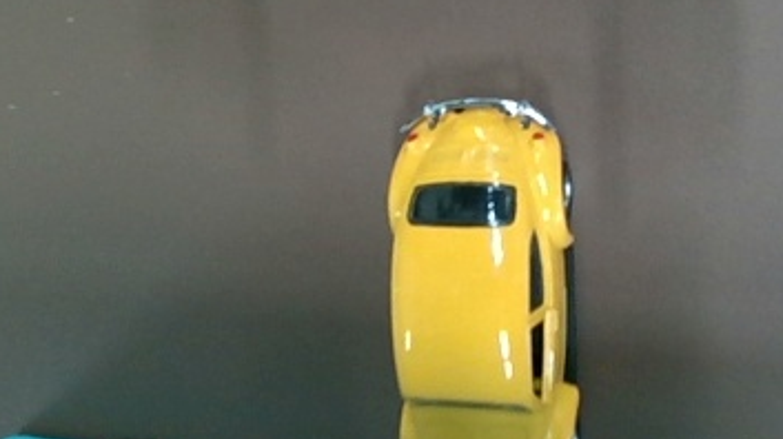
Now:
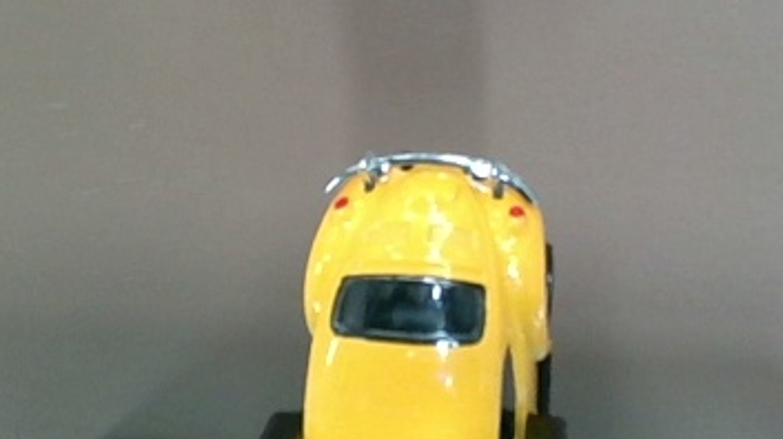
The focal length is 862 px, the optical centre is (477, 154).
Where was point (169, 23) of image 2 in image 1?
out of view
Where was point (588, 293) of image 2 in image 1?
[671, 272]
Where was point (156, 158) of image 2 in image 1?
[95, 75]
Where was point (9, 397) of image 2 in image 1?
out of view
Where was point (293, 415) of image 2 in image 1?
on the gripper
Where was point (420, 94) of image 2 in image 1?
out of view
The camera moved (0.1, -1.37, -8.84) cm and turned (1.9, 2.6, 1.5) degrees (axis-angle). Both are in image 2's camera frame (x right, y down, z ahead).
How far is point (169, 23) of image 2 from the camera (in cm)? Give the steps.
Same point in image 1: out of view, so can't triangulate
Estimated depth ≈ 33.2 cm
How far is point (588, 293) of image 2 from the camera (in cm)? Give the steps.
Same point in image 1: (671, 272)
Lens distortion: small
Without the rotation = (671, 272) rotated by (-1.9, -2.6, -1.5) degrees = (635, 295)
Parallax in x = 635 - 588 = 47 px
Pixels from centre = 635 - 477 = 158 px
Depth = (focal length × move right - pixels from centre × move ahead) / parallax = (862 × 0.1 - 158 × (-8.84)) / 47 = (86.2 - (-1396.72)) / 47 = 1482.92 / 47 = 31.6 cm
